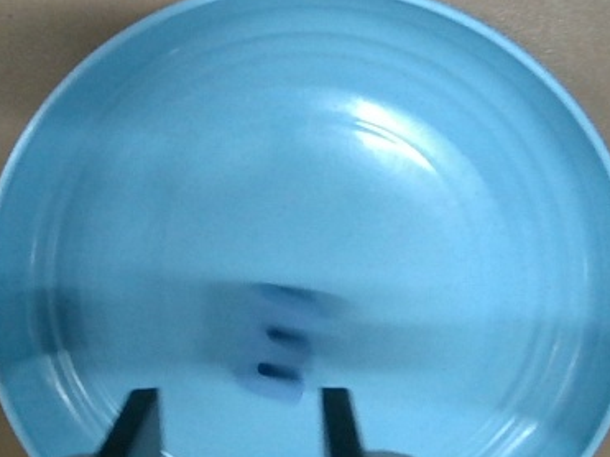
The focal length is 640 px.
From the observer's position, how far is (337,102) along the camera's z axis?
0.627 ft

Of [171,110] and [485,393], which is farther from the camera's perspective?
[485,393]

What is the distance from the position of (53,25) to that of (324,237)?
107 mm

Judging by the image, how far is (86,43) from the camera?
19.1cm

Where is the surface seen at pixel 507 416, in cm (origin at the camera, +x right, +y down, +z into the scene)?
(6.6, 6.1, 21.3)

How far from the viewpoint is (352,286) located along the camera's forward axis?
0.21 m

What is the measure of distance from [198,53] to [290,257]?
0.229ft

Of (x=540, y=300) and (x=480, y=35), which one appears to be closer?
(x=480, y=35)

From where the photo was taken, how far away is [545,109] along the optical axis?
0.18 metres

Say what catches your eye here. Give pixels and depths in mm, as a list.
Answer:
- blurred blue letter [278, 350]: 208 mm

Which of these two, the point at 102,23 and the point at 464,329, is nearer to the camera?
the point at 102,23

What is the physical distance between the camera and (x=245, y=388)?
8.45 inches

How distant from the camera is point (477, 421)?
217mm

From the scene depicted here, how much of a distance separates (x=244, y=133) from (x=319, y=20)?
1.64 inches

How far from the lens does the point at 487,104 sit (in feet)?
0.61

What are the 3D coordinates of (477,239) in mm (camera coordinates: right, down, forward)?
(54, 3, 203)

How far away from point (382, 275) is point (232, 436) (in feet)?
0.25

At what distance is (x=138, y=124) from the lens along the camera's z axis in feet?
0.62
